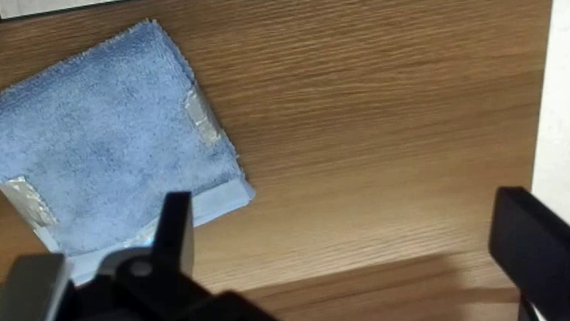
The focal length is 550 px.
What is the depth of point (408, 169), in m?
0.474
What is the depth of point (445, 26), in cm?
42.2
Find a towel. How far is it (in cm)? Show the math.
Position in the image: (96, 137)
Edges: (12, 202), (208, 106)
Span in the image = √((208 − 12)² + (202 − 106)²) = 218 px
True span ≈ 15.9 cm
Depth = focal length × true span / span in the image = 550 × 15.9 / 218 = 40.1 cm
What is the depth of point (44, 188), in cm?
39.8
